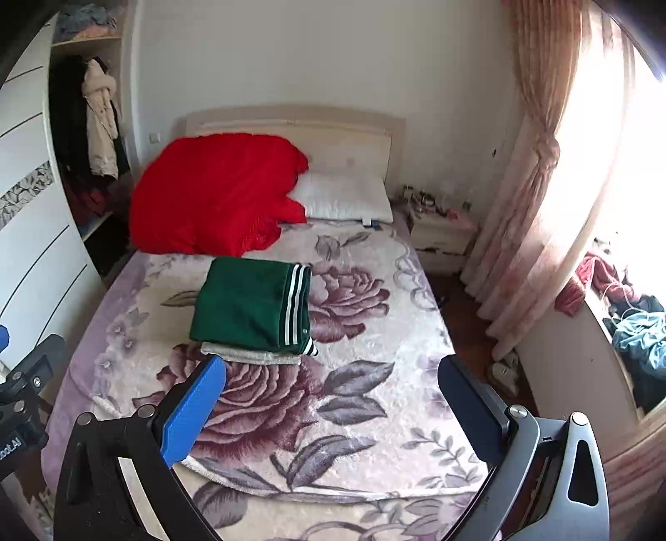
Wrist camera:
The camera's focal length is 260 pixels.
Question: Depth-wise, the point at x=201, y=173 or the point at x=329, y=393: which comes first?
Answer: The point at x=329, y=393

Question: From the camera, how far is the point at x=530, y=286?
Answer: Approximately 119.8 centimeters

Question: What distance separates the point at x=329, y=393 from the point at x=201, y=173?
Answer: Approximately 125.4 centimeters

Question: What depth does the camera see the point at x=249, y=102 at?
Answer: Approximately 129.7 centimeters

